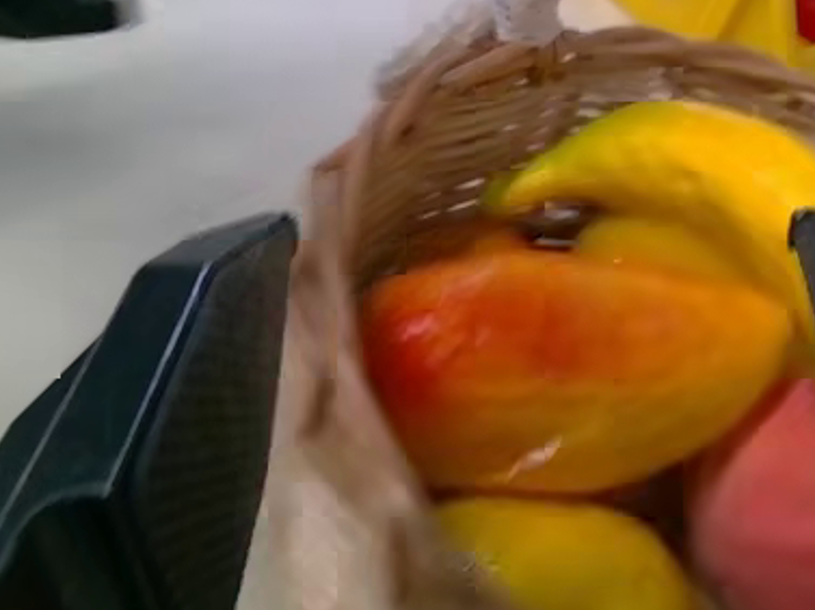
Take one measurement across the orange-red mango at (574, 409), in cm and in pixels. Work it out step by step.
Real span ≈ 5.5 cm
Edge pixels: (571, 497), (582, 253)
Apparent span = √((582 - 571)² + (497 - 253)²) = 244 px
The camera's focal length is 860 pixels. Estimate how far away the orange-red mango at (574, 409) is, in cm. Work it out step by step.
Depth = focal length × real span / apparent span = 860 × 5.5 / 244 = 19.4 cm
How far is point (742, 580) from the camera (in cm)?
19.9
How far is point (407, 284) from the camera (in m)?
0.185
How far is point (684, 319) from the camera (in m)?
0.190
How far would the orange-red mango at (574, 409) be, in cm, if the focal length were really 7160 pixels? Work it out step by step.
Depth = focal length × real span / apparent span = 7160 × 5.5 / 244 = 161.4 cm
